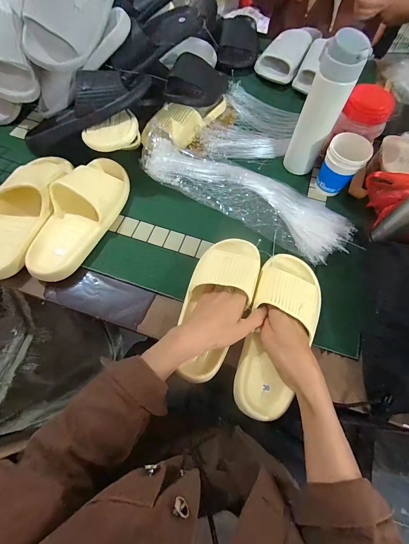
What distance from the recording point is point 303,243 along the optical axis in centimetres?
47.3

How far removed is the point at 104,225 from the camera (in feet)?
1.537

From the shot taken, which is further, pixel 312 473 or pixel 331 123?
pixel 331 123

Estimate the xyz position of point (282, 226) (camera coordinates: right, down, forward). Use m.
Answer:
(0.148, -0.086, 0.492)

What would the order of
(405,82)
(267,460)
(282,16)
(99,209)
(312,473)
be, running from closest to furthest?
(312,473), (267,460), (99,209), (405,82), (282,16)

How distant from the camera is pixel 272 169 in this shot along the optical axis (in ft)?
1.877

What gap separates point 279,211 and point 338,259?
0.549 ft

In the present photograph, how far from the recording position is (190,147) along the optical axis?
0.579 meters

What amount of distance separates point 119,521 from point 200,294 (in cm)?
26.8

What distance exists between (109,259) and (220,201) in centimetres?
23.9

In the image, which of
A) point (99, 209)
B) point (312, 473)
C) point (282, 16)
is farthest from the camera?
point (282, 16)

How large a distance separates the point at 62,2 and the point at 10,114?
0.270m

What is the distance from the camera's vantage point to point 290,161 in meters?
0.554

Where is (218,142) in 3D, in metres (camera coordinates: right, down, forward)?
(0.031, -0.289, 0.582)

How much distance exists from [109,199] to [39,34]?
33.9 centimetres

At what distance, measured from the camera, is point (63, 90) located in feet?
1.793

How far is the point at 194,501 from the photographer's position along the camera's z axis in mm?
248

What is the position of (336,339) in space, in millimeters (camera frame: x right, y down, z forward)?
(220, 113, 436)

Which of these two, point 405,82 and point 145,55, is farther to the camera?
point 405,82

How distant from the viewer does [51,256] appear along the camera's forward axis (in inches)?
17.12

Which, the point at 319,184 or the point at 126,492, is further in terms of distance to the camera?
the point at 319,184

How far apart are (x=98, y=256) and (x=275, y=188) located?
36.6 centimetres

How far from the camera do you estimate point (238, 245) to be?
456mm
